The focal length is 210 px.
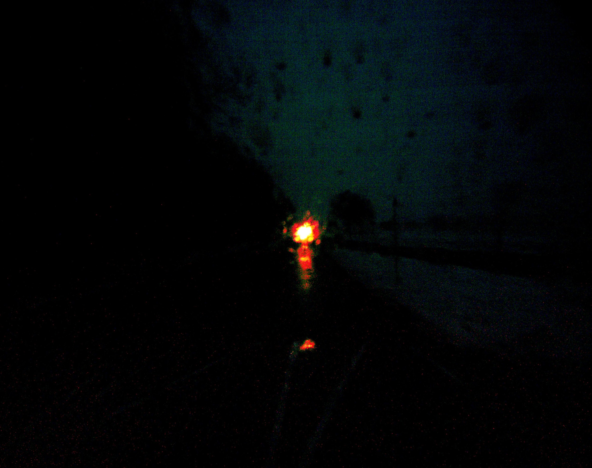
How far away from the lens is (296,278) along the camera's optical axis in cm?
768

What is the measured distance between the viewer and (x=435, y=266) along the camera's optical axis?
7.96 meters

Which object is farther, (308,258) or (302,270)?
(308,258)

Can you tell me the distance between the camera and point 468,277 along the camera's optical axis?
6025 mm

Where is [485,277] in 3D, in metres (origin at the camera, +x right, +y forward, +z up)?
(5.44, 6.00, -1.19)

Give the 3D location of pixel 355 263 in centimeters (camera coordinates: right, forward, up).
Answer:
(264, 941, -124)

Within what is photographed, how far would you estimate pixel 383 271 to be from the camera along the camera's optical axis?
7252 mm

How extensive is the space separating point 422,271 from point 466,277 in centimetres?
123

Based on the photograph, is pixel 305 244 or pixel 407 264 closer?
pixel 407 264

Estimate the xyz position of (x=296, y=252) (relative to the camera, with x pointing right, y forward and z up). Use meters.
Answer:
(-0.08, 17.40, -1.33)

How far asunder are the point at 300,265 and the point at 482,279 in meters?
6.87

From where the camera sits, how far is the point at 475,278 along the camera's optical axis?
590cm

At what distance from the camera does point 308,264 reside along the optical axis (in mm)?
10672

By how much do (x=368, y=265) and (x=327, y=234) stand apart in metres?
46.9

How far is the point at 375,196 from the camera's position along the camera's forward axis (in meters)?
23.4

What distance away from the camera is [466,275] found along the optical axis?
6.45m

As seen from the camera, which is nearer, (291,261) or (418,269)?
(418,269)

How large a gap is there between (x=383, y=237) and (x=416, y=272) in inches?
873

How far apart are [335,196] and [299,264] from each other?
1470 inches

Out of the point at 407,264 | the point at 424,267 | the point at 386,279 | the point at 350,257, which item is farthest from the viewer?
the point at 350,257

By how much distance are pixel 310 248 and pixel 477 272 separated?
14.2m

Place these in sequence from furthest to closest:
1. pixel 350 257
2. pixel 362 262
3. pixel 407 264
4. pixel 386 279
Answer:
pixel 350 257 > pixel 362 262 > pixel 407 264 > pixel 386 279

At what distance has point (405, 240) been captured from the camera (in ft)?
76.2
